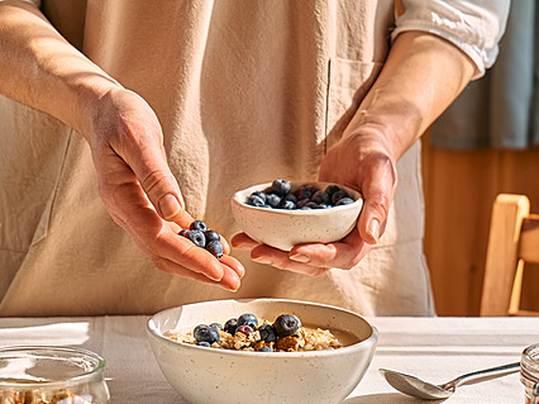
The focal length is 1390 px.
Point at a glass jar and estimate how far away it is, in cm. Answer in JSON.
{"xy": [30, 400], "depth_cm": 90.7}
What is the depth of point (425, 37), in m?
1.348
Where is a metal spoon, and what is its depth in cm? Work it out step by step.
Position in the image: (444, 388)
Endpoints: (392, 386), (518, 370)
Size in the image = sqrt((518 - 392)^2 + (386 - 370)^2) = 127 px
Real size ≈ 9.4 cm
Distance from the camera = focal length * real size / size in the image = 1390 * 9.4 / 127 = 102.9 cm
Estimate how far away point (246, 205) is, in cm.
113.3
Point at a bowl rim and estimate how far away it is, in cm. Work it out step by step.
Position in the image: (270, 353)
Endpoints: (146, 328), (376, 336)
Size in the image = sqrt((376 - 146)^2 + (336 - 328)^2) = 230 px
Real size ≈ 16.6 cm
Distance from the camera = focal length * real size / size in the image = 1390 * 16.6 / 230 = 100.3 cm
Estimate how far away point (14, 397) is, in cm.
90.9
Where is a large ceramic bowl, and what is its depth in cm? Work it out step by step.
Position in the image: (262, 370)
Endpoints: (156, 357), (368, 365)
Size in the image = sqrt((368 - 156)^2 + (365 - 357)^2) = 212 px
Real size ≈ 14.7 cm
Distance from the camera = focal length * real size / size in the image = 1390 * 14.7 / 212 = 96.4 cm
